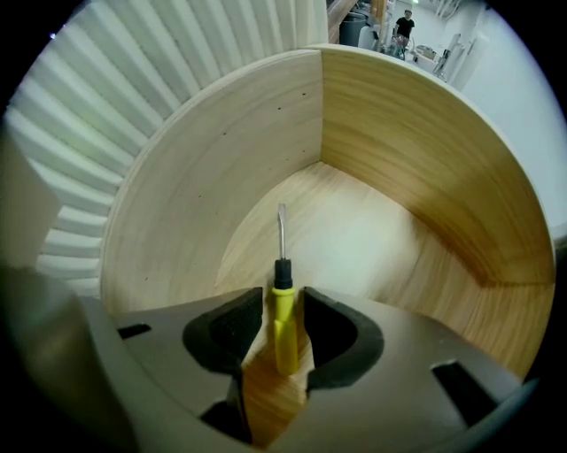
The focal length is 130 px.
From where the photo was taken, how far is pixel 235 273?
0.12m

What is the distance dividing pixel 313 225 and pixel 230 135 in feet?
0.30

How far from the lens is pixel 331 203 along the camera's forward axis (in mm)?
119

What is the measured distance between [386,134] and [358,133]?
2.0cm

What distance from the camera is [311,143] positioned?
106mm

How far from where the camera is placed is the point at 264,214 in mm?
128

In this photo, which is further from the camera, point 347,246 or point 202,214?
point 347,246

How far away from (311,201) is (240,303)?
10.1cm

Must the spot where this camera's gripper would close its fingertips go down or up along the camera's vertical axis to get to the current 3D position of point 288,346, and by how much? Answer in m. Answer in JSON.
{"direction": "down", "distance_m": 0.053}

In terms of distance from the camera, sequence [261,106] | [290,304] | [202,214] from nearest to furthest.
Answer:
[261,106] < [202,214] < [290,304]

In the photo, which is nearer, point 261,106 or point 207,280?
point 261,106

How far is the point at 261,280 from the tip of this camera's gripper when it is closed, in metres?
0.01

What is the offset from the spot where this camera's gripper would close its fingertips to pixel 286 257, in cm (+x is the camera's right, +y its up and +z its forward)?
(0.9, 2.5, 0.7)

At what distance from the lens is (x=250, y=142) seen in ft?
0.25

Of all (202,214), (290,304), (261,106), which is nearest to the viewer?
(261,106)

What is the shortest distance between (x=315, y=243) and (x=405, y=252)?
84mm

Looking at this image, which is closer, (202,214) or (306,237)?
(202,214)

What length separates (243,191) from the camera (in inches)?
4.20

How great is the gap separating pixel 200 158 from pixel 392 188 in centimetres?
14.5

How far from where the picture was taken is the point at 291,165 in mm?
120

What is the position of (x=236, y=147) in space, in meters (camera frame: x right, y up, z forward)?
(-0.030, 0.048, 0.073)

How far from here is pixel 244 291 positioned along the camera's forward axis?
0.09 meters

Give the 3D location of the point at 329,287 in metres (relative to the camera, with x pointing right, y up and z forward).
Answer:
(0.037, -0.052, 0.101)

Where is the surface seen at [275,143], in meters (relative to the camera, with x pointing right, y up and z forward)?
(-0.007, 0.060, 0.090)

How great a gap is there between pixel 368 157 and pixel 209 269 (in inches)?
6.52

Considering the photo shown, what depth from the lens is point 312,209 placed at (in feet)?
0.40

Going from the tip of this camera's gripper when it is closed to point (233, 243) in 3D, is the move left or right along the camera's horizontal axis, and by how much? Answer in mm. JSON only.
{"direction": "left", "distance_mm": 43}
